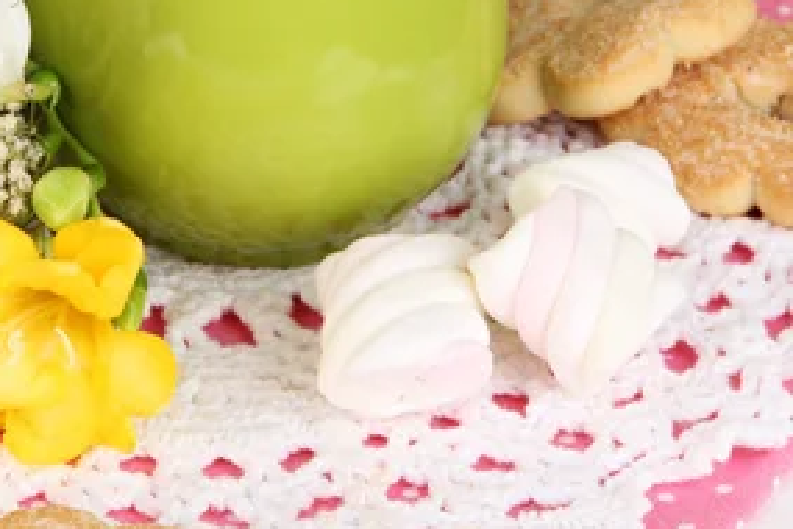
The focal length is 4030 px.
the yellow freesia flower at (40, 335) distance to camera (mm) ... 689
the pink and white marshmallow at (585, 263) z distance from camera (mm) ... 697
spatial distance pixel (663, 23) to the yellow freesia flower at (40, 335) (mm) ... 147
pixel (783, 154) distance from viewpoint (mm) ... 751
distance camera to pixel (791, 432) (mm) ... 696
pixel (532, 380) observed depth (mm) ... 712
